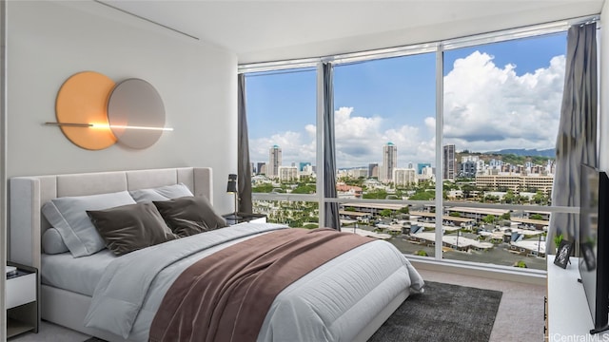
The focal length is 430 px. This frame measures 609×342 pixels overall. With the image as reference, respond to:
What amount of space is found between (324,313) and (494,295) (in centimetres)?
214

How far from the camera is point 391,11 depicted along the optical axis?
405cm

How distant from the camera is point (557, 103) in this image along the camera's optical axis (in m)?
4.12

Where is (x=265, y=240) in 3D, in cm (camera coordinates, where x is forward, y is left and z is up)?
(330, 30, -54)

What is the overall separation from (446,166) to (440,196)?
0.33m

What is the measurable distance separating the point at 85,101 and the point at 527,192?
428cm

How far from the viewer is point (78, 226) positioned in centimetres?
324

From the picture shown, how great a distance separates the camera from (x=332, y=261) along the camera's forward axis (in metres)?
2.90

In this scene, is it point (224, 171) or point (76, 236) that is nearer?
point (76, 236)

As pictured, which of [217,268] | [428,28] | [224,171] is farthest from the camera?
[224,171]

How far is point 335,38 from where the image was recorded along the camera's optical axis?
499cm

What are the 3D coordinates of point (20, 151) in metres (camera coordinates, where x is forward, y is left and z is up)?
(3.25, 2.17, 0.15)

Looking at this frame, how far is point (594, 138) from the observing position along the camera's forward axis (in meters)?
3.91

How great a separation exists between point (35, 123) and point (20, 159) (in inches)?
11.9

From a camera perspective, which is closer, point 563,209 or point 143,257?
point 143,257

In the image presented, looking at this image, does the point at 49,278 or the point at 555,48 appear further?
the point at 555,48

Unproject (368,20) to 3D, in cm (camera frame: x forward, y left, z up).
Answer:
(432, -65, 153)

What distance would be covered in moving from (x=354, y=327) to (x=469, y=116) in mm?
2923

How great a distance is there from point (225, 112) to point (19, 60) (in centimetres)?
248

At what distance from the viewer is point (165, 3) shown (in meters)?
3.81

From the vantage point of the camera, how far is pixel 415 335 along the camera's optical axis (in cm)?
292

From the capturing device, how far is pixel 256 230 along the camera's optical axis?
12.3ft

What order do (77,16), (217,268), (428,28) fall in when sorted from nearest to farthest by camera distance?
(217,268) < (77,16) < (428,28)
